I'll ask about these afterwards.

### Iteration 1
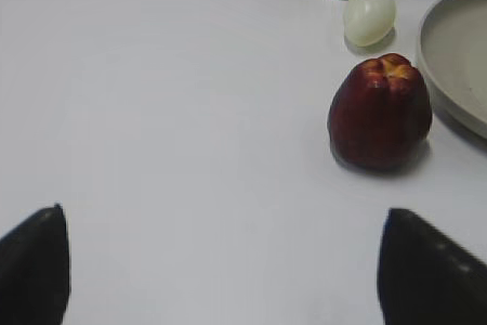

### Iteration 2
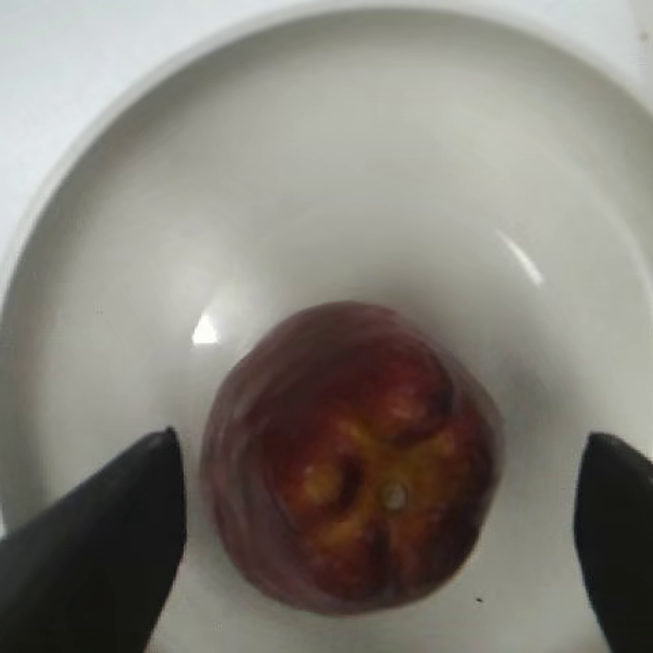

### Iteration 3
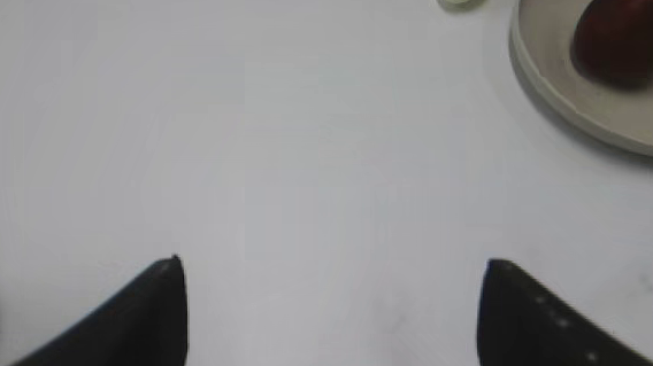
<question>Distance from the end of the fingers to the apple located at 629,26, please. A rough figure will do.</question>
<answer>Around 355 mm.</answer>
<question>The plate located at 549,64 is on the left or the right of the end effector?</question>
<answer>Right.</answer>
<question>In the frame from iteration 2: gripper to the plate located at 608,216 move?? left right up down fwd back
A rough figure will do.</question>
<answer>75 mm to the right, 24 mm up, 112 mm forward.</answer>
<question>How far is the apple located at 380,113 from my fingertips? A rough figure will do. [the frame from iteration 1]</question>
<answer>Around 272 mm.</answer>
